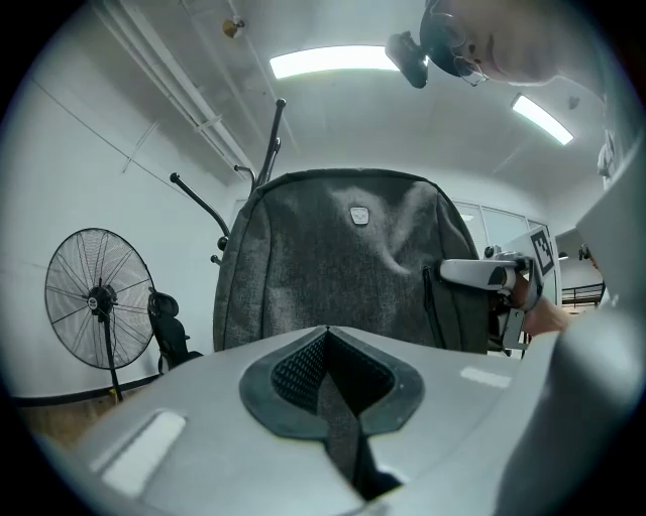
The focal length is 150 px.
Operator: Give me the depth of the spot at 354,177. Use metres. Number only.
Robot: 0.195
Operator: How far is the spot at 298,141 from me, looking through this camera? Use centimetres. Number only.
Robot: 178.5
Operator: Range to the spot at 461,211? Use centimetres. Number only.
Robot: 134.9
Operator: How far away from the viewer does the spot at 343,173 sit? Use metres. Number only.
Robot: 0.194
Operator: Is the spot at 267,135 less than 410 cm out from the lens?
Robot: yes
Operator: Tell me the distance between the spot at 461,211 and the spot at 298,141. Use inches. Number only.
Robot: 88.4
